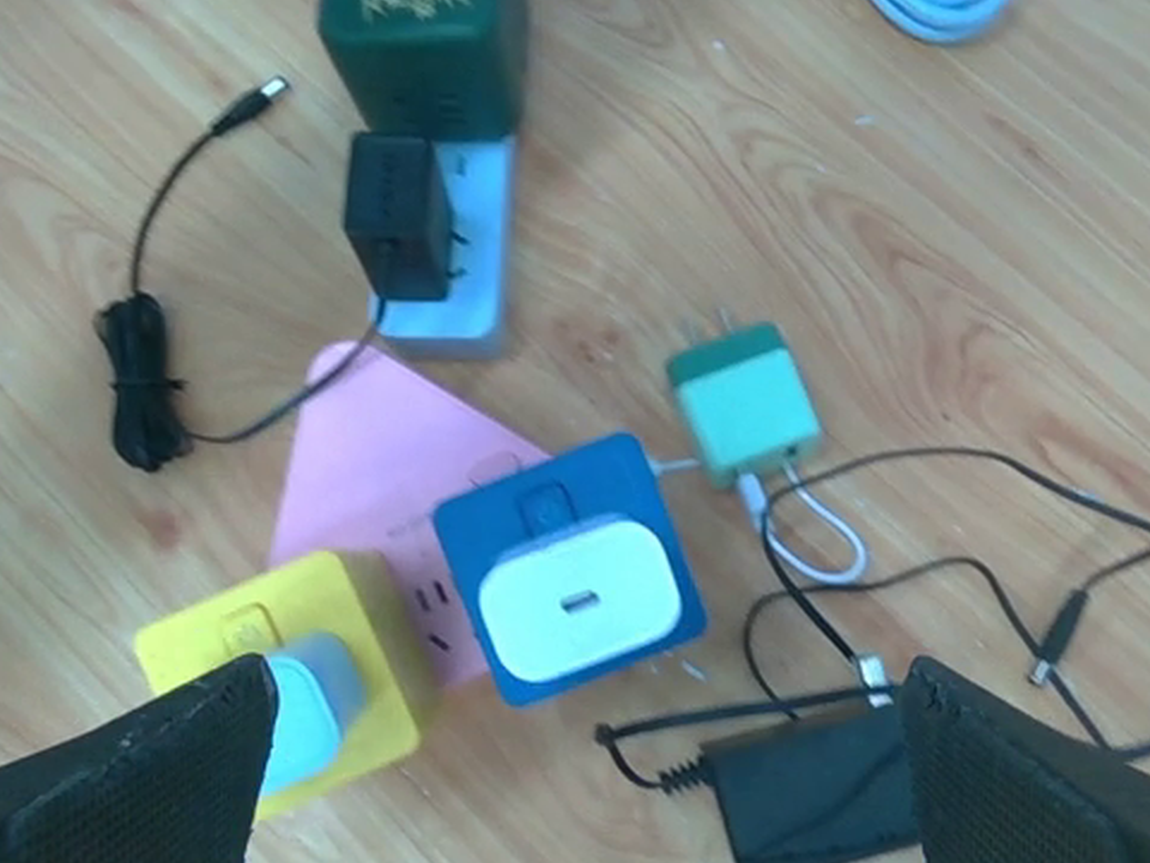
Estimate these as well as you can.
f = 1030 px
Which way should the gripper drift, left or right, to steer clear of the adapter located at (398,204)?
right

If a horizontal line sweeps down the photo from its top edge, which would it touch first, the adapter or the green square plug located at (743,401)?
the adapter

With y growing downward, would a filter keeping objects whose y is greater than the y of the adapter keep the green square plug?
yes

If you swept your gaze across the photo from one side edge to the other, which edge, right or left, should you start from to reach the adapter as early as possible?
left

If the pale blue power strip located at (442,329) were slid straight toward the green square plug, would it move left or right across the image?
right

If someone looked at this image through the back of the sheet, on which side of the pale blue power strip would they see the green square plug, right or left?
left

